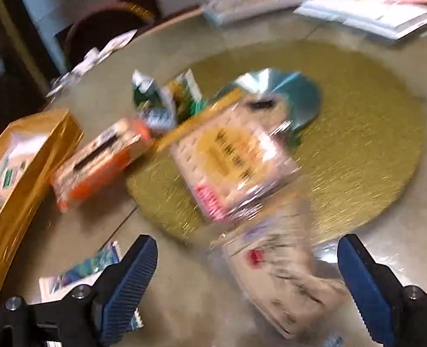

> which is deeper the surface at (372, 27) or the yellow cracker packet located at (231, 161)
surface at (372, 27)
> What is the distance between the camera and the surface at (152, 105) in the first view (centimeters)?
24.1
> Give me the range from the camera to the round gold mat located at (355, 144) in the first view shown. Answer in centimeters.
19.6
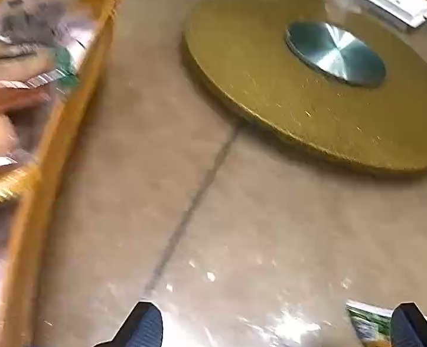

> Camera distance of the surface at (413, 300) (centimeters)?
21.7
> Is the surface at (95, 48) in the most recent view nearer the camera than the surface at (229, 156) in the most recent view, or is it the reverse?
surface at (95, 48) in the most recent view
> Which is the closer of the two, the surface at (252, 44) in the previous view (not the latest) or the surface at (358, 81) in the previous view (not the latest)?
surface at (358, 81) in the previous view (not the latest)
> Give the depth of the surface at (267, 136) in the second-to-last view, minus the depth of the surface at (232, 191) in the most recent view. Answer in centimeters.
-7.5
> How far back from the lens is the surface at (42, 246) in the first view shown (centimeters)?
26.1
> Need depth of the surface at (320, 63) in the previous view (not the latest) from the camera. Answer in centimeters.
28.3
